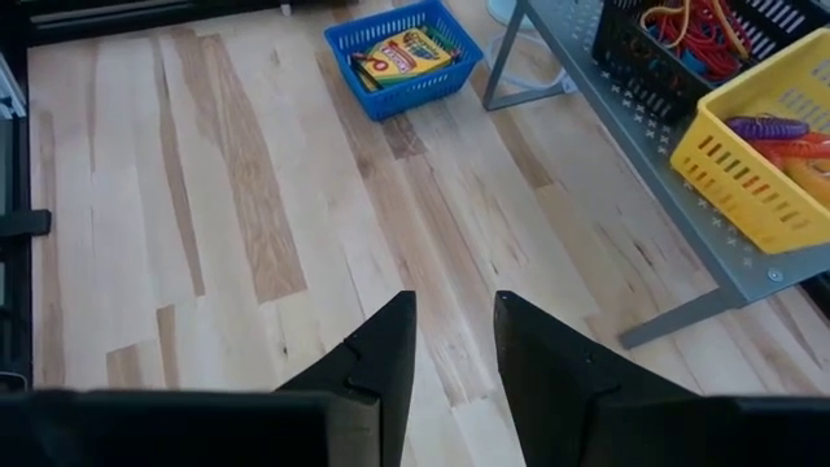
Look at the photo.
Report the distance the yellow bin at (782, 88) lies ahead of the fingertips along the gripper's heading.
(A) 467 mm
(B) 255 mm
B
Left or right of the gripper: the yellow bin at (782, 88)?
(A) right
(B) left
A
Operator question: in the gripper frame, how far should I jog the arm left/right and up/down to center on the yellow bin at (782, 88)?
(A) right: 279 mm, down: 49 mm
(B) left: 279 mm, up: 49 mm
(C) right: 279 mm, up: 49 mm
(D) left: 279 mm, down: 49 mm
C
